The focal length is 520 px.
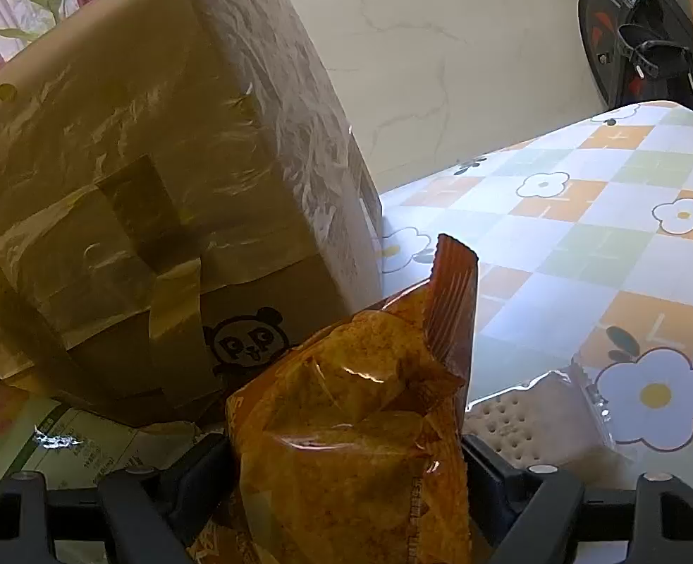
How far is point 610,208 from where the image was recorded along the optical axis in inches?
12.03

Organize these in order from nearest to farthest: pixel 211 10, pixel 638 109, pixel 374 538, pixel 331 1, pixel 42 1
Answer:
pixel 374 538 < pixel 211 10 < pixel 638 109 < pixel 42 1 < pixel 331 1

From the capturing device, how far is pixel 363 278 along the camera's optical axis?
0.286m

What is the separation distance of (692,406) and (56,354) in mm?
314

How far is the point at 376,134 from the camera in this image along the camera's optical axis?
1626mm

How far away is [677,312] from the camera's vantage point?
216 millimetres

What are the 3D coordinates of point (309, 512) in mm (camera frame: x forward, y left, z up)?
(103, 8, -48)

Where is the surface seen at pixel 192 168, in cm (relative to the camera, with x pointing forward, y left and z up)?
(20.3, 6.2, 4.6)

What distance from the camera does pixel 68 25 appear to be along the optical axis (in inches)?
6.73

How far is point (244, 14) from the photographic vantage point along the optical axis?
21.1 cm

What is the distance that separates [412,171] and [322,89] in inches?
55.21

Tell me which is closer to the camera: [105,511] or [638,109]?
[105,511]

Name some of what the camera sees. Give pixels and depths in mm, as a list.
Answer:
- orange chips (350, 468): 105 mm

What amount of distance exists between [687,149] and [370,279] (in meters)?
0.261

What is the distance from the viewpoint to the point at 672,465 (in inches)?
6.30

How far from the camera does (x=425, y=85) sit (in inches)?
60.35

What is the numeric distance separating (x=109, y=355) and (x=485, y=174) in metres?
0.315

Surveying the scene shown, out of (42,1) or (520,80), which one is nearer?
(42,1)
